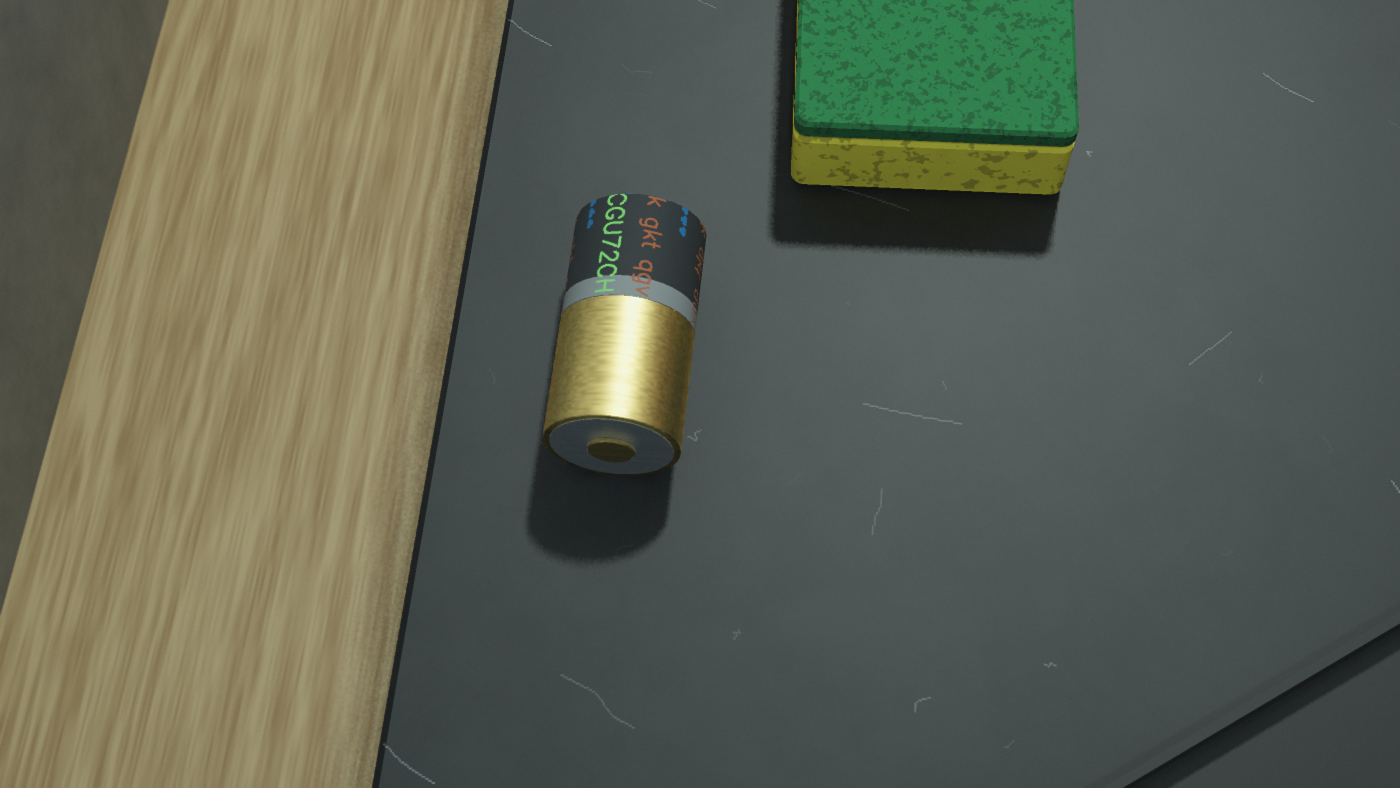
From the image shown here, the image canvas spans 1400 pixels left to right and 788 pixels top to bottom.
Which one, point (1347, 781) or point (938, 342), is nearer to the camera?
point (1347, 781)

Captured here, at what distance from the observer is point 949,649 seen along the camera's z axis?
0.451m

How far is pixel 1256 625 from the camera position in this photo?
454mm

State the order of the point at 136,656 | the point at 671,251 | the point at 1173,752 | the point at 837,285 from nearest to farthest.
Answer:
1. the point at 1173,752
2. the point at 671,251
3. the point at 837,285
4. the point at 136,656

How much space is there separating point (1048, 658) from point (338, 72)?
94.0 cm

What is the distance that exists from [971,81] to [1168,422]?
99mm

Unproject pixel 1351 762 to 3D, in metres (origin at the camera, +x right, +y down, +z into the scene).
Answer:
(0.147, 0.083, 0.435)

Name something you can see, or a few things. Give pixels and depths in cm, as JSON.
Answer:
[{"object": "battery", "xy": [626, 336], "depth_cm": 45.2}]

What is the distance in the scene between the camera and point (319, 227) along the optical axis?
1.234 m

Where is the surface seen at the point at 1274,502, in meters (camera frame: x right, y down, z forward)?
(0.139, 0.026, 0.468)

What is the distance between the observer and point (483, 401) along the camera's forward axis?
481 millimetres

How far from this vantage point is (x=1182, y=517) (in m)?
0.466

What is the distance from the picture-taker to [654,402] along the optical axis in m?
0.448

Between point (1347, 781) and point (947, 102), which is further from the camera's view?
point (947, 102)

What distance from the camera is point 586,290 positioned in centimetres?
46.1

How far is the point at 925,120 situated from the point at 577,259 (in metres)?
0.095

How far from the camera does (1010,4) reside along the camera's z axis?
500mm

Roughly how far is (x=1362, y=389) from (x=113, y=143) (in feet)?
3.083
